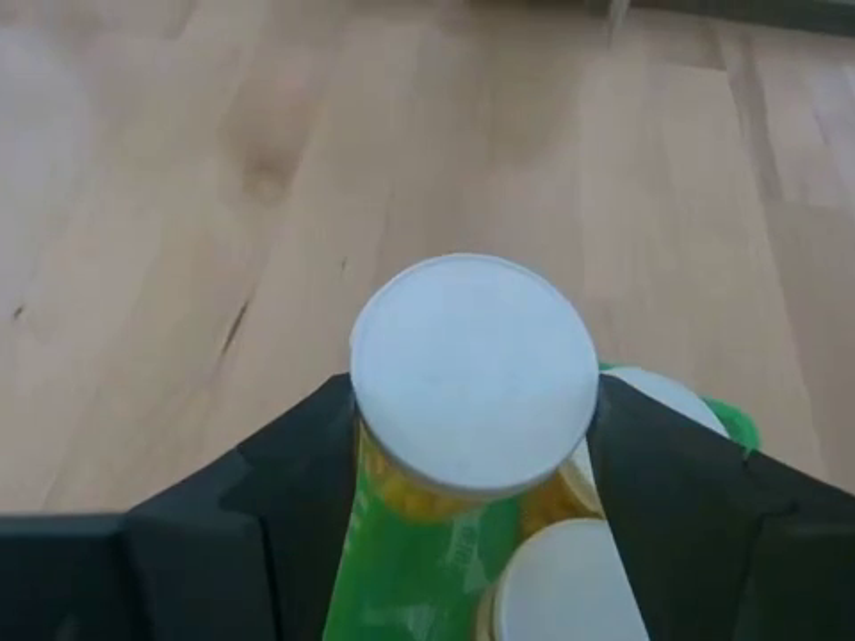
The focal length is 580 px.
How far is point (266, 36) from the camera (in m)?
0.343
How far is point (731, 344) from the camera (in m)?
0.248
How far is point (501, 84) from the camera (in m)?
0.333
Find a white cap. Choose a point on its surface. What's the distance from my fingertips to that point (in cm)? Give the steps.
Where the fingertips would meet: at (467, 417), depth ~ 10.9 cm
White cap: at (474, 371), depth ~ 10.3 cm
Ahead = object depth - fingertip depth = 10.3 - 10.9 = -0.6 cm
Right of the fingertips ~ 0.1 cm
Down from the fingertips ~ -0.9 cm
Straight-line distance = sqrt(ahead**2 + right**2 + down**2) = sqrt((-0.6)**2 + 0.1**2 + (-0.9)**2) = 1.1 cm
